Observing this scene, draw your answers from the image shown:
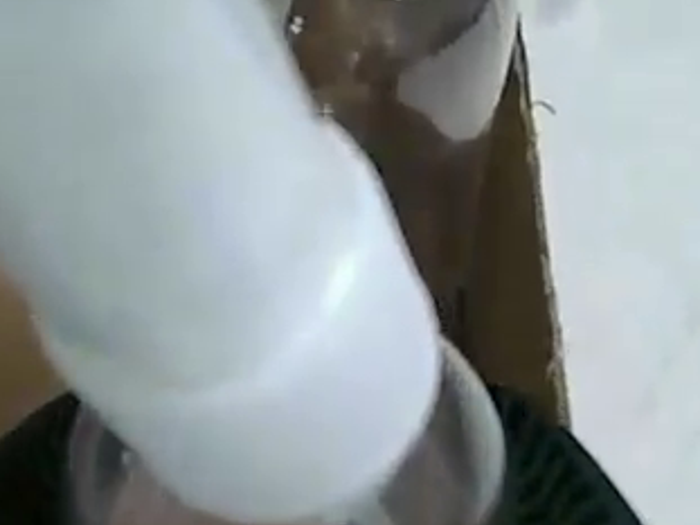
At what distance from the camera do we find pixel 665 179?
0.221 meters

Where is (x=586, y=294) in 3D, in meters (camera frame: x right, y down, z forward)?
(0.048, 0.006, 0.206)

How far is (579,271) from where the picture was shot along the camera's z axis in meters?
0.209

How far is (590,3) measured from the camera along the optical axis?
24.6 centimetres

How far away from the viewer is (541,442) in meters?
0.118

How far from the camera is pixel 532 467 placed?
0.377ft

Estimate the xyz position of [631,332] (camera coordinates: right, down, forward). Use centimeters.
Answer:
(5.5, 1.4, 20.2)

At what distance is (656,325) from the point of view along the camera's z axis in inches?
8.00

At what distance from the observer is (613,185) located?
220 millimetres

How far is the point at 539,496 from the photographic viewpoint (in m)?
0.110

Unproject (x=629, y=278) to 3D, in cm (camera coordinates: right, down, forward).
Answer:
(5.7, 0.3, 20.8)

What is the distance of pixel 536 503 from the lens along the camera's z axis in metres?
0.110
